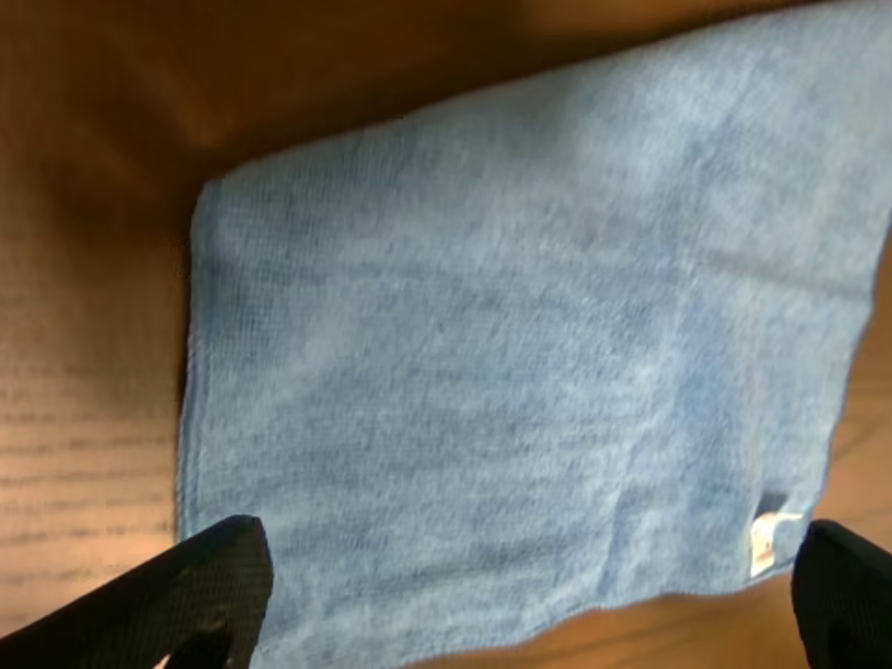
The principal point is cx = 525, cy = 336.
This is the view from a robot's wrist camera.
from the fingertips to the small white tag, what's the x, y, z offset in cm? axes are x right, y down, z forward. (12.1, 5.9, 20.5)
